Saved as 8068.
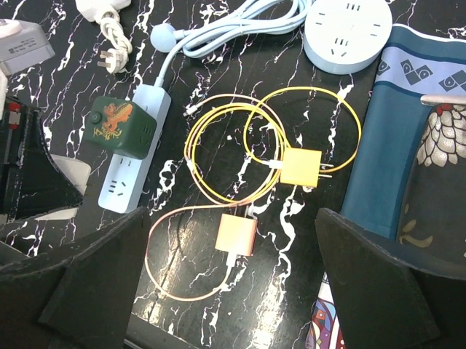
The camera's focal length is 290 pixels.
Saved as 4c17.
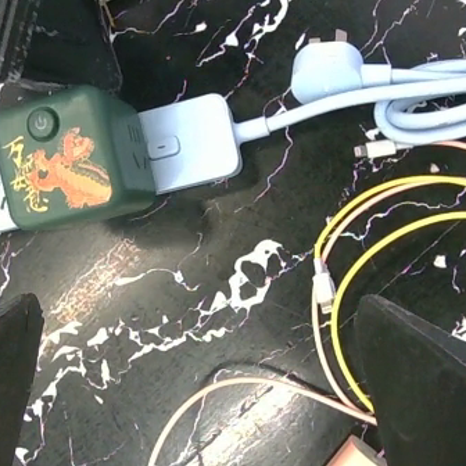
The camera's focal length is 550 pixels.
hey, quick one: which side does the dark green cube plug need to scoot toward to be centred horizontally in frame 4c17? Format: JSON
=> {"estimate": "right"}
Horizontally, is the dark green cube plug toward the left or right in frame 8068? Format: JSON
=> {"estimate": "left"}
